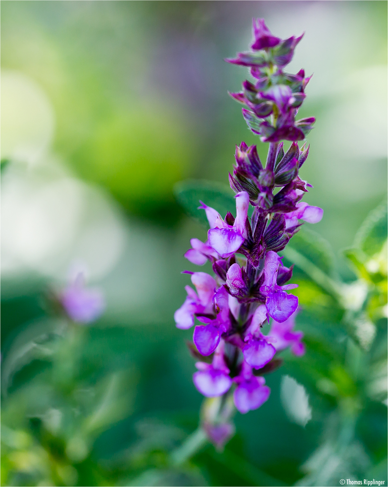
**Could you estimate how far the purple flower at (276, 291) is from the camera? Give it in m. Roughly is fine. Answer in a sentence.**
The z-distance from the camera to the purple flower at (276, 291) is 0.11 meters.

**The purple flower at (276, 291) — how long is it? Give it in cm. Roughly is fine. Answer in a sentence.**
Judging from the image, the purple flower at (276, 291) is about 1 centimeter long.

